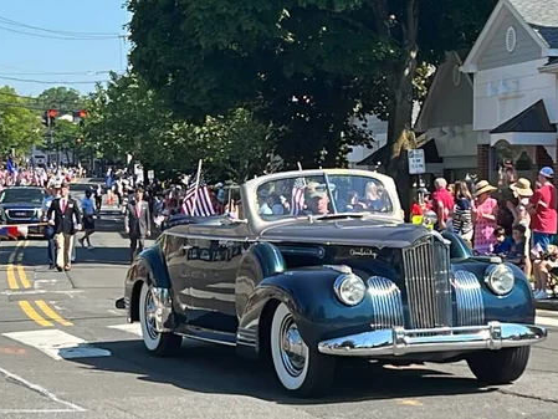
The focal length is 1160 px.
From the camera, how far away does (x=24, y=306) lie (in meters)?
17.7

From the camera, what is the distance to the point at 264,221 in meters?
10.3

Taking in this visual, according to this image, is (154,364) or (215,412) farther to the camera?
(154,364)

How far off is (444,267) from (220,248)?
8.26 ft

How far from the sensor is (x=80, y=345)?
12835 millimetres

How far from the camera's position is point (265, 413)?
8.48 meters

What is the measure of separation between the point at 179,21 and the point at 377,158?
392 inches

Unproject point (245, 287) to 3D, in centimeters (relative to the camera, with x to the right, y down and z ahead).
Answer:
(-28, 66, 983)

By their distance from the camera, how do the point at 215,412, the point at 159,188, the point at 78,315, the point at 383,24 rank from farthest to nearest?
the point at 159,188 → the point at 383,24 → the point at 78,315 → the point at 215,412

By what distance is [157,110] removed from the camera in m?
44.2

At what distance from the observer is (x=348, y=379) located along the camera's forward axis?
32.7 feet

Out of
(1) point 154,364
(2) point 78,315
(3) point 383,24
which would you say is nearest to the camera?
(1) point 154,364

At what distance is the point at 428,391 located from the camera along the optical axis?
933cm

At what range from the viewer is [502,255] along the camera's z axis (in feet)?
58.8

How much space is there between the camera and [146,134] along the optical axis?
5117 centimetres

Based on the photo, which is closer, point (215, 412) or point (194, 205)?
point (215, 412)

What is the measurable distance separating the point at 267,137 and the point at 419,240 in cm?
3272

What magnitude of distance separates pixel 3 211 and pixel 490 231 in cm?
2092

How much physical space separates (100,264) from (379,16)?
31.9 ft

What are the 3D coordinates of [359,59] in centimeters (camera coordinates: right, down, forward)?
(200, -372, 2871)

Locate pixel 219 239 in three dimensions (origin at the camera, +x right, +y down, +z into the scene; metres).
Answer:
(-0.55, 0.27, 10.67)

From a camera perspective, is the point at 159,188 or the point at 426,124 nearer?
the point at 426,124

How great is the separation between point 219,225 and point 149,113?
41.0 metres
